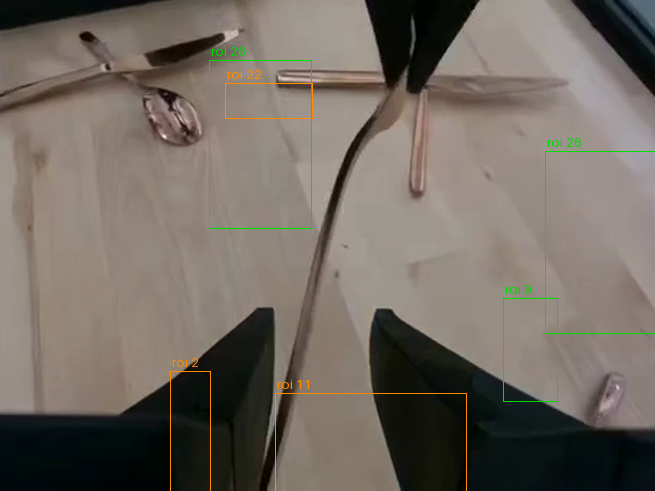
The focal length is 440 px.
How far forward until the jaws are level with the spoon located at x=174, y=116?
About 25.9 centimeters along the axis.

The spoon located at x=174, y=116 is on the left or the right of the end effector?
Looks like left.

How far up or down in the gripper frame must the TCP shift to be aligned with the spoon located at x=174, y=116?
3.1 centimeters up in the tool frame.

